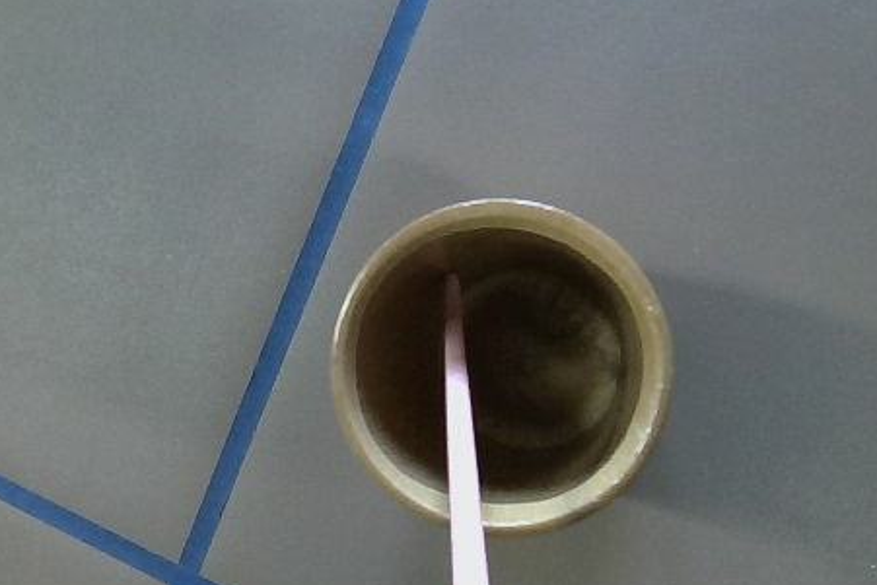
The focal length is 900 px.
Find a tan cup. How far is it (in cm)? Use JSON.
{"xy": [566, 331], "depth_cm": 33.5}
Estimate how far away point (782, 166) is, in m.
0.324
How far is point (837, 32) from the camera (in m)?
0.318
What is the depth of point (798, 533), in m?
0.331
